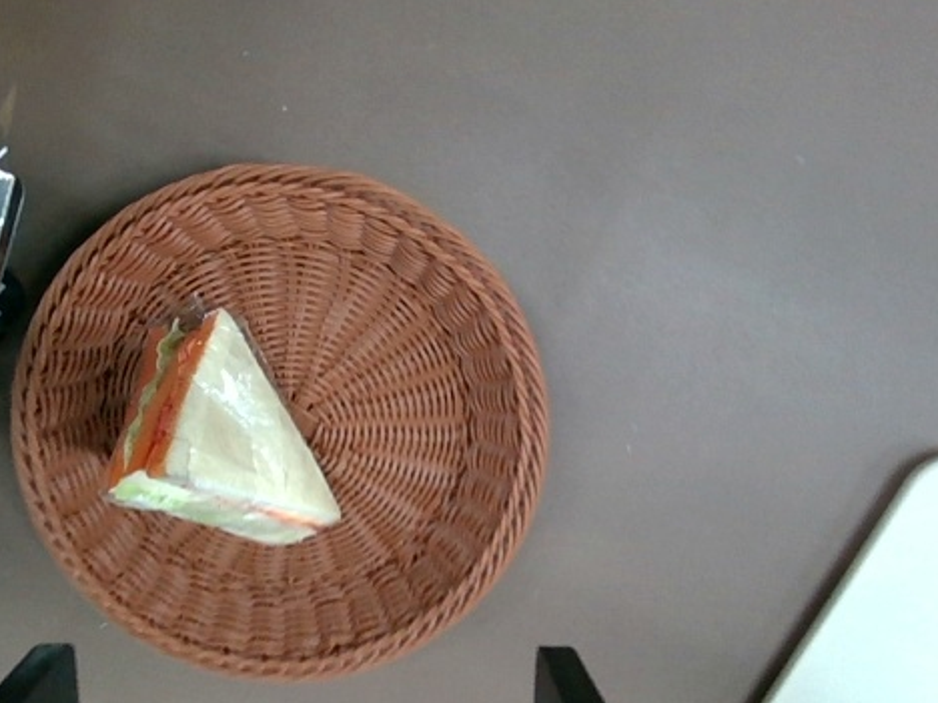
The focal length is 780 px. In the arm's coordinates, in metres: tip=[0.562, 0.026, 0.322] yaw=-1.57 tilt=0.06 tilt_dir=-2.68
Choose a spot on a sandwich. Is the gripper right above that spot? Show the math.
Sandwich: pixel (217, 431)
Spot straight below the gripper: (333, 390)
Offset right in the picture ≈ -0.056 m
Offset up in the picture ≈ -0.005 m
Picture right, in the arm's axes = (cos(yaw), sin(yaw)) = (cos(-1.57), sin(-1.57)) = (0.001, -1.000)
Picture up, in the arm's axes = (-sin(yaw), cos(yaw)) = (1.000, 0.001)
Move = offset right × picture right + offset up × picture up = -0.056 × (0.001, -1.000) + (-0.005) × (1.000, 0.001) = (-0.005, 0.056) m
Goal = tip + move = (0.562, 0.026) + (-0.005, 0.056) = (0.557, 0.082) m
Length of the move = √((-0.005)² + 0.056²) = 0.056 m
Lined up (within 0.02 m)? 0.056 ≥ 0.02, so no
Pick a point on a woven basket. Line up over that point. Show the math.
Woven basket: pixel (395, 419)
Spot straight below the gripper: (333, 390)
Offset right in the picture ≈ 0.036 m
Offset up in the picture ≈ -0.019 m
Picture right, in the arm's axes = (cos(yaw), sin(yaw)) = (cos(-1.57), sin(-1.57)) = (0.001, -1.000)
Picture up, in the arm's axes = (-sin(yaw), cos(yaw)) = (1.000, 0.001)
Move = offset right × picture right + offset up × picture up = 0.036 × (0.001, -1.000) + (-0.019) × (1.000, 0.001) = (-0.019, -0.036) m
Goal = tip + move = (0.562, 0.026) + (-0.019, -0.036) = (0.543, -0.010) m
Length of the move = √((-0.019)² + (-0.036)²) = 0.041 m
Lined up before the move (within 0.02 m)? 0.041 ≥ 0.02, so no
